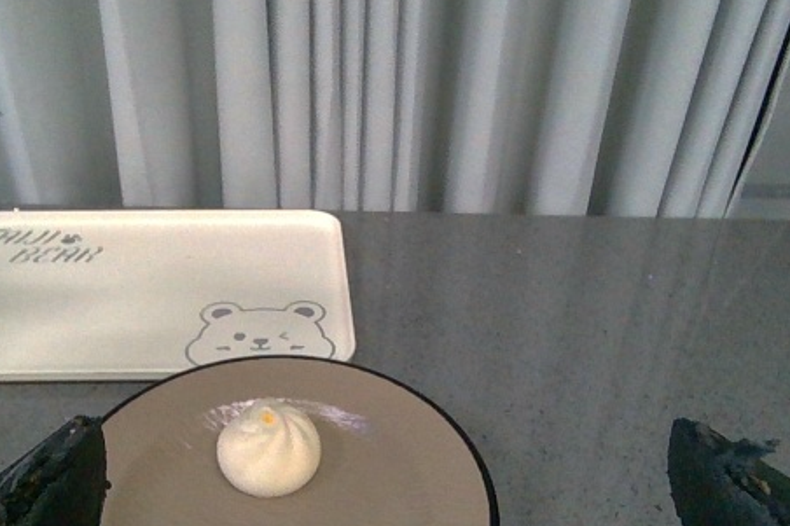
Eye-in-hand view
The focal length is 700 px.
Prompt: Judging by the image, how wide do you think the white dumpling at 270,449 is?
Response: roughly 0.06 metres

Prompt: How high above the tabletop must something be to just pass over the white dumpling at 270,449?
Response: It reaches 0.05 metres.

